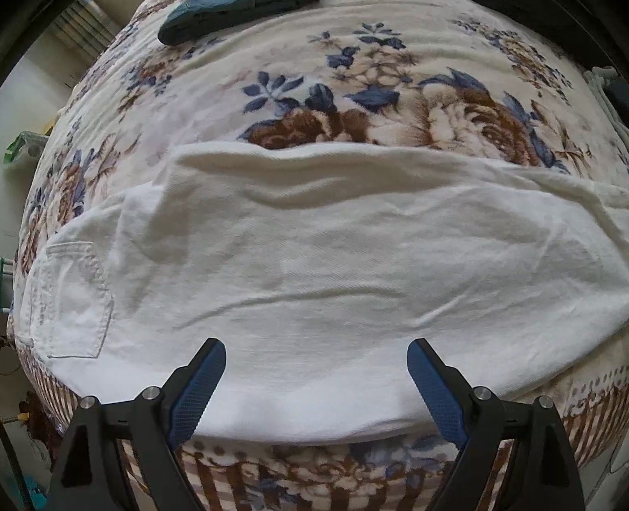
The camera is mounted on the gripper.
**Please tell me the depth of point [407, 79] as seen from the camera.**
7.6 inches.

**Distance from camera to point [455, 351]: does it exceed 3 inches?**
Yes.

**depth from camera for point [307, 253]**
6.1 inches.

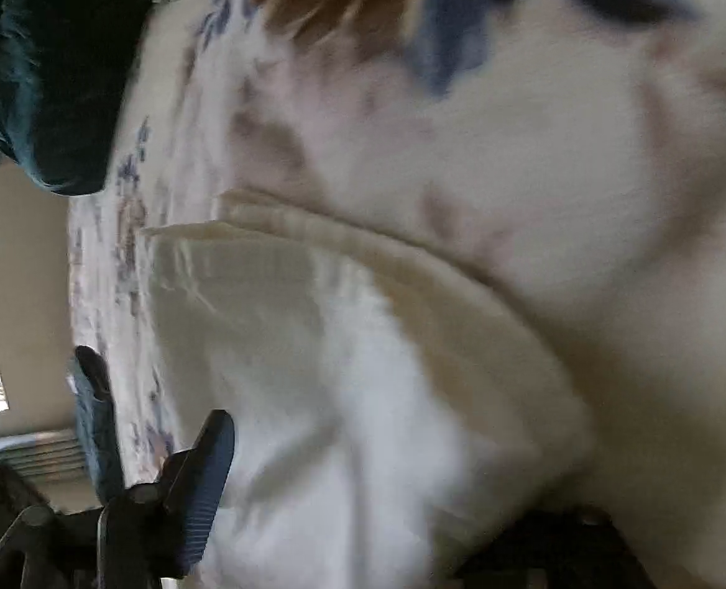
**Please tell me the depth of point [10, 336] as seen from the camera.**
43.8 inches.

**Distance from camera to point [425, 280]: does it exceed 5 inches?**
No.

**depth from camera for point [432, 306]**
3.1 inches.

